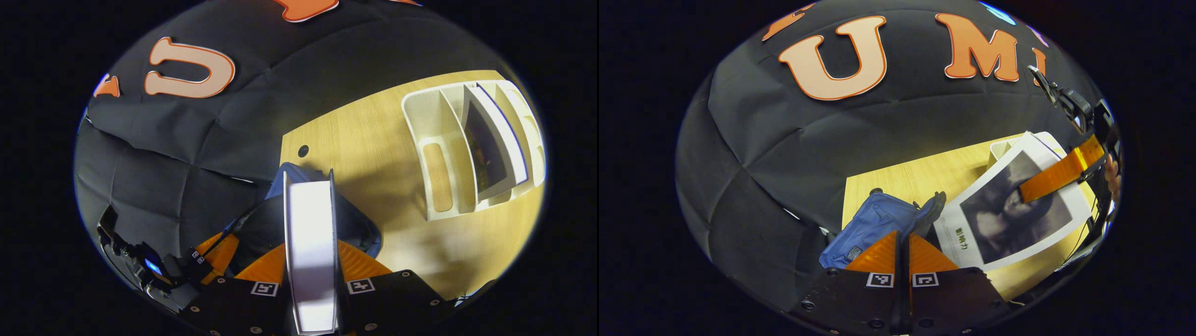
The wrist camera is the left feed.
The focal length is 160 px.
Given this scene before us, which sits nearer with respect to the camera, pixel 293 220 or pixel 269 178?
pixel 293 220

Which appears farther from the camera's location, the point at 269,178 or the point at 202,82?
the point at 269,178

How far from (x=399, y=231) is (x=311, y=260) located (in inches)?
14.39

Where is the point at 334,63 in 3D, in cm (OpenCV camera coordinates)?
(8.7, -31.1, 32.5)

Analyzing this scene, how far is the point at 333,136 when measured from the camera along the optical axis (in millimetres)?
562

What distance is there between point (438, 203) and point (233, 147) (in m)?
0.771

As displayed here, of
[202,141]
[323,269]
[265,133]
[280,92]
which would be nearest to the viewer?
[323,269]

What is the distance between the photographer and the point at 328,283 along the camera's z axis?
87 mm

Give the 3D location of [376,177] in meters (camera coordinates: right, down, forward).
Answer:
(0.222, 0.029, 0.416)

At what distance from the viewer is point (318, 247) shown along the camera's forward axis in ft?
0.339

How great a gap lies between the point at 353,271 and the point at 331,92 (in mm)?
532

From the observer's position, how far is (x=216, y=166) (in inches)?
25.64

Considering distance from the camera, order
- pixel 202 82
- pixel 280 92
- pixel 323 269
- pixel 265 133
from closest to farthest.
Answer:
pixel 323 269 < pixel 202 82 < pixel 280 92 < pixel 265 133

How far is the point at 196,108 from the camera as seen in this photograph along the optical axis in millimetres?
432

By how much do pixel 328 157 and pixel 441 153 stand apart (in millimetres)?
372

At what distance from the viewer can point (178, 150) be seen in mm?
492

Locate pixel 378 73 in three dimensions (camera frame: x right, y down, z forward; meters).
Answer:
(0.232, -0.324, 0.352)

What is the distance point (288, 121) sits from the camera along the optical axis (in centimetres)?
63.1

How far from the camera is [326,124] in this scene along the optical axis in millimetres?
598

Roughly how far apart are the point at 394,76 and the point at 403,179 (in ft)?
1.201

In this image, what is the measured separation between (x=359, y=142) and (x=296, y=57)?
34.5 centimetres

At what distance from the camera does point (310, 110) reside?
563 millimetres

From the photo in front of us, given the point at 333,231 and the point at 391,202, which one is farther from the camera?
the point at 391,202
